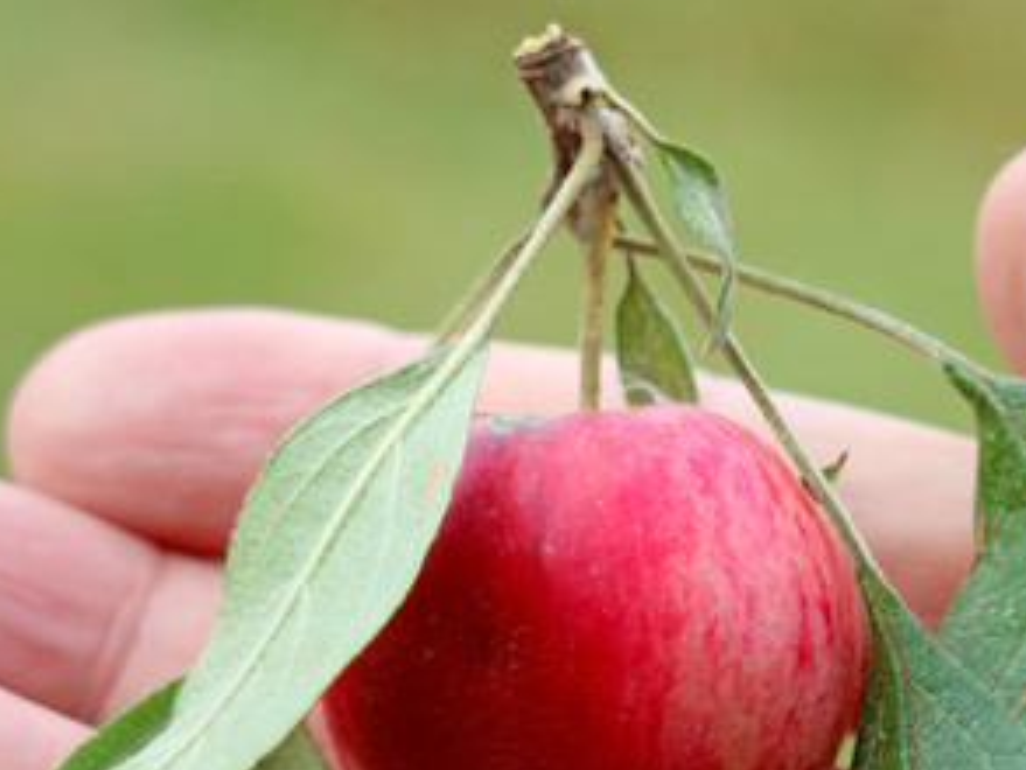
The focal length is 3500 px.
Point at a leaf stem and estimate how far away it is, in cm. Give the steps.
Position in the image: (740, 358)
Endpoints: (611, 155), (884, 582)
Apparent size = √((884 - 611)² + (582 - 155)²) = 507 px
Physical size ≈ 3.7 cm
Distance from the camera = focal length × physical size / apparent size = 3500 × 3.7 / 507 = 25.5 cm
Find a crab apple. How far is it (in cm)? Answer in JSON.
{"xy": [607, 659], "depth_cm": 23.8}
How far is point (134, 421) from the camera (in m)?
0.306
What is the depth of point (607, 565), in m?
0.238
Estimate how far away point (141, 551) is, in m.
0.305
